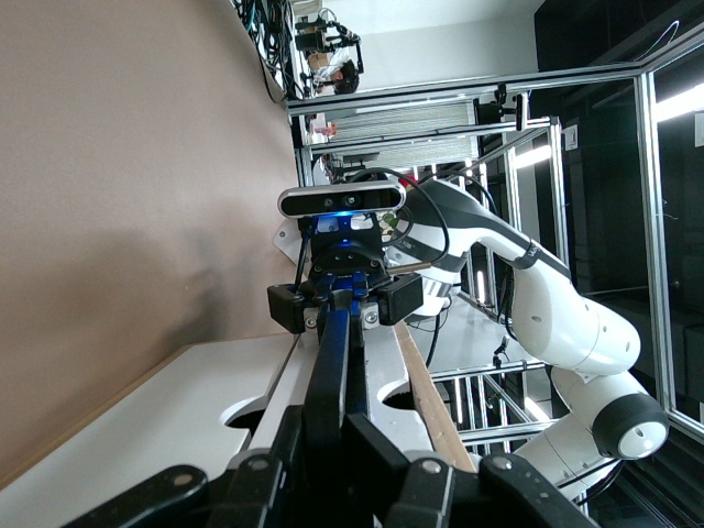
how far away is the spot at pixel (62, 206) from the camera in this shot
[cm]
Answer:
25.8 cm
The handle near (336, 352) — depth, in cm?
Answer:
18.5 cm
Find the distance between the spot at pixel (653, 239) and the camera. [cm]
Answer:
141.2 cm
What depth does the camera see the spot at pixel (193, 374) at, in cm?
Answer:
30.9 cm
Pick the farther one: the spot at pixel (567, 79) or the spot at pixel (18, 289).
Answer:
the spot at pixel (567, 79)
Q: distance between the spot at pixel (18, 289) and the handle near (336, 352), in cm?
Answer:
17.0 cm
